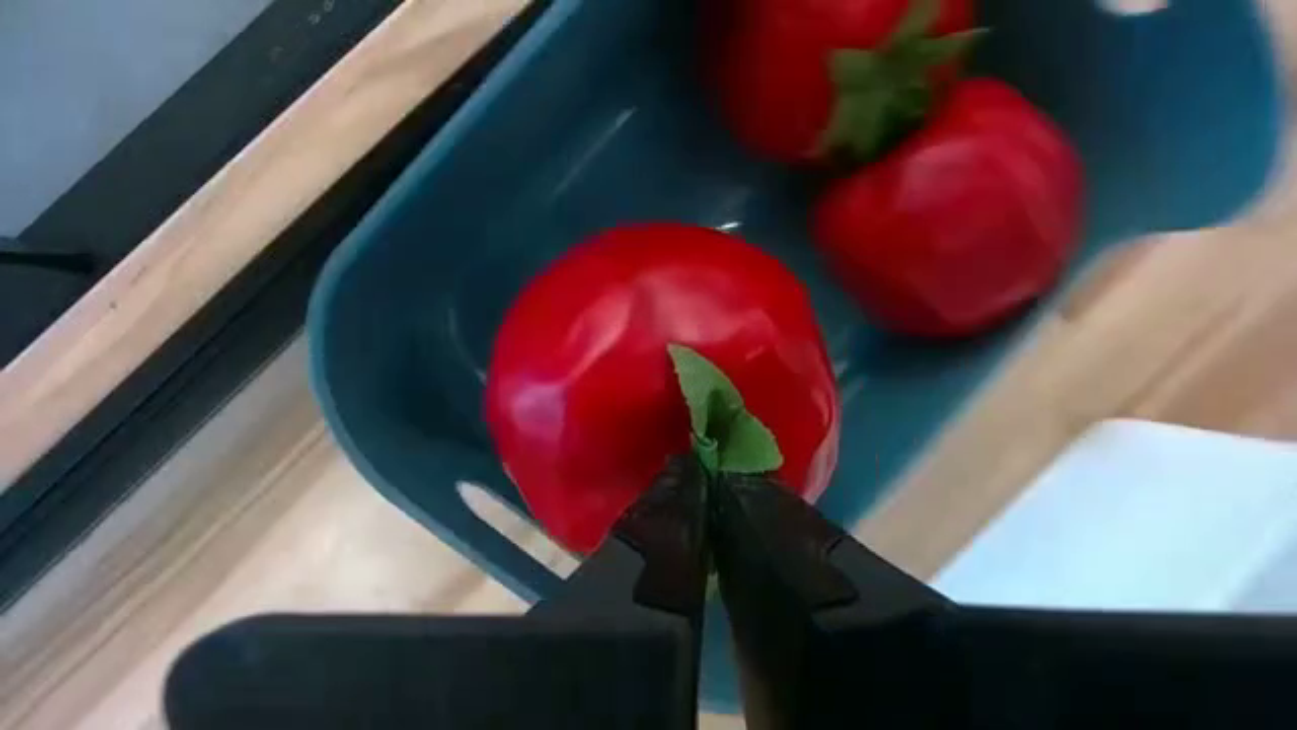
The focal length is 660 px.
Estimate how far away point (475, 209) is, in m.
0.155
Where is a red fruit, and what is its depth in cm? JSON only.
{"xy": [663, 284], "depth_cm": 10.6}
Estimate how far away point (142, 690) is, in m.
0.202
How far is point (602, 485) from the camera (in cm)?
10.7
